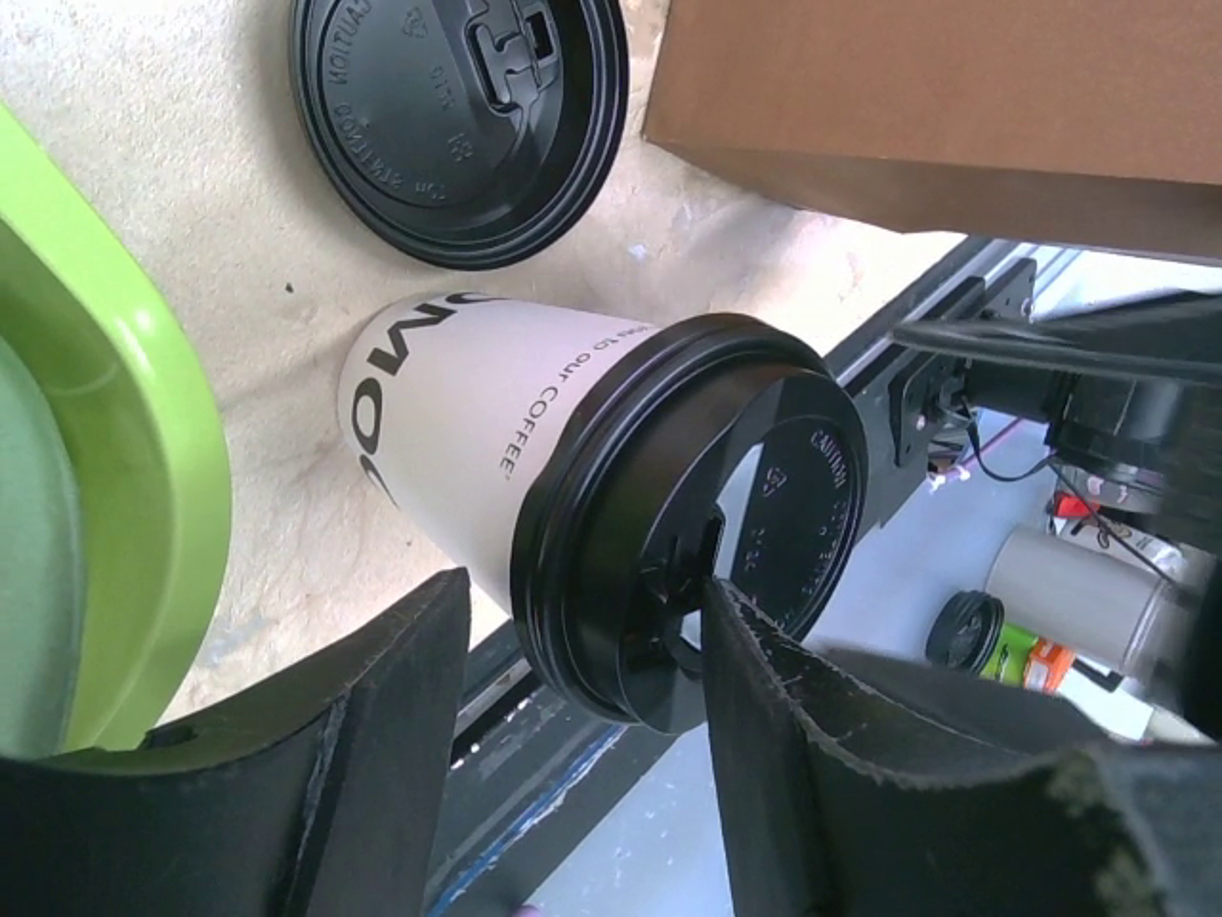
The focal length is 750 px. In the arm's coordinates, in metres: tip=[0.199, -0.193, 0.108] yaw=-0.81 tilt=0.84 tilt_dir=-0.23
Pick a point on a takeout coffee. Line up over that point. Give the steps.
Takeout coffee: pixel (459, 411)
Spot straight below the gripper: (582, 588)
Offset right in the image ≈ -0.004 m
Offset up in the image ≈ 0.029 m
Image right, in the arm's axes = (cos(yaw), sin(yaw)) = (cos(-0.81), sin(-0.81)) = (0.689, -0.724)
Image up, in the arm's axes = (-sin(yaw), cos(yaw)) = (0.724, 0.689)
Move = offset right × image right + offset up × image up = -0.004 × (0.689, -0.724) + 0.029 × (0.724, 0.689) = (0.018, 0.023) m
Goal = tip + move = (0.199, -0.193) + (0.018, 0.023) = (0.217, -0.170) m
Distance to move = √(0.018² + 0.023²) = 0.029 m
Lined up already (within 0.02 m)? 0.029 ≥ 0.02, so no
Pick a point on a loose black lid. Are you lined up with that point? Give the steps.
Loose black lid: pixel (459, 115)
Spot straight below the gripper: (582, 588)
Offset right in the image ≈ 0.038 m (as if seen from straight overhead; perspective puts the point's pixel left of the landing spot)
Offset up in the image ≈ 0.087 m
Image right, in the arm's axes = (cos(yaw), sin(yaw)) = (cos(-0.81), sin(-0.81)) = (0.689, -0.724)
Image up, in the arm's axes = (-sin(yaw), cos(yaw)) = (0.724, 0.689)
Move = offset right × image right + offset up × image up = 0.038 × (0.689, -0.724) + 0.087 × (0.724, 0.689) = (0.089, 0.032) m
Goal = tip + move = (0.199, -0.193) + (0.089, 0.032) = (0.288, -0.161) m
Distance to move = √(0.089² + 0.032²) = 0.095 m
Lined up (within 0.02 m)? 0.095 ≥ 0.02, so no
